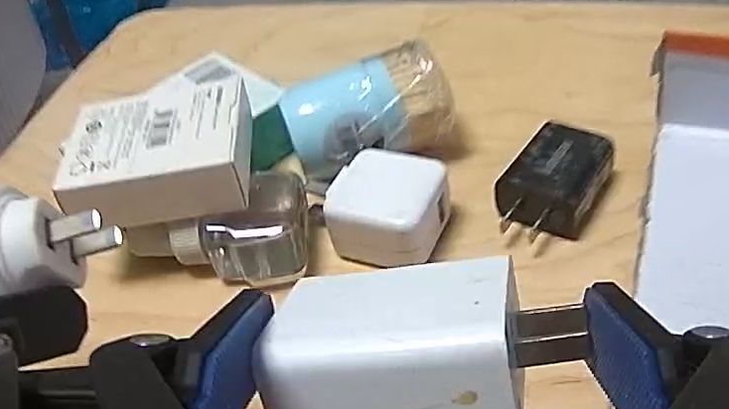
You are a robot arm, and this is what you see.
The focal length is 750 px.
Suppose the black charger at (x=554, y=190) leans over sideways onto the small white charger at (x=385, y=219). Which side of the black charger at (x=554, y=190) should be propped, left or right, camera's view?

left

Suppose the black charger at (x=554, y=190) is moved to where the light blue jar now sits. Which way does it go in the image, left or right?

left

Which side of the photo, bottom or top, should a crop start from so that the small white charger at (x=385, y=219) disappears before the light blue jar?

bottom

